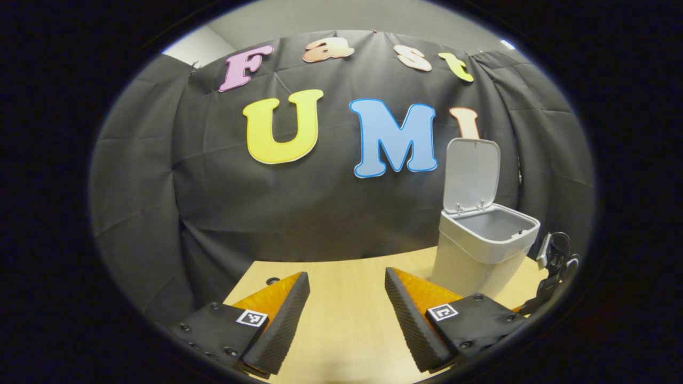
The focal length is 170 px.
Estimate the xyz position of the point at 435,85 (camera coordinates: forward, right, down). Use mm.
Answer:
(522, 430, -585)

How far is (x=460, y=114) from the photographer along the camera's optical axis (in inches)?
21.29

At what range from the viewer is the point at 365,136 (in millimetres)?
565

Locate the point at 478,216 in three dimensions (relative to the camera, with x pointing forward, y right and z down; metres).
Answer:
(0.349, 0.372, 0.059)

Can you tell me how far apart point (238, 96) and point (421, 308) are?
875 millimetres

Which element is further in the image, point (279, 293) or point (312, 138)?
point (312, 138)

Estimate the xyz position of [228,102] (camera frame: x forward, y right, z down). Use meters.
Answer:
(0.515, -0.505, -0.480)

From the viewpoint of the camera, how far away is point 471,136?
560 millimetres

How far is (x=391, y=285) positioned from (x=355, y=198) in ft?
1.631

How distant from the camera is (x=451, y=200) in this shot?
342 mm

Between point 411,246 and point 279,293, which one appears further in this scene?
point 411,246

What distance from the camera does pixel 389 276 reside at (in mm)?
120

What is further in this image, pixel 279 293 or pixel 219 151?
pixel 219 151

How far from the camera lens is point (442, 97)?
1.756ft

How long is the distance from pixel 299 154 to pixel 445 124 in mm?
618

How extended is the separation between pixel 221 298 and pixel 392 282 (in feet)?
3.886

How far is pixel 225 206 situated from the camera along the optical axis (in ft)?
1.941

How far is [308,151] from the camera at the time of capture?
569 mm

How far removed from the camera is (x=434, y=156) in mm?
583

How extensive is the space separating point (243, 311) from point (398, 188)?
0.609 metres

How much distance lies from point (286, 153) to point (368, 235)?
460mm
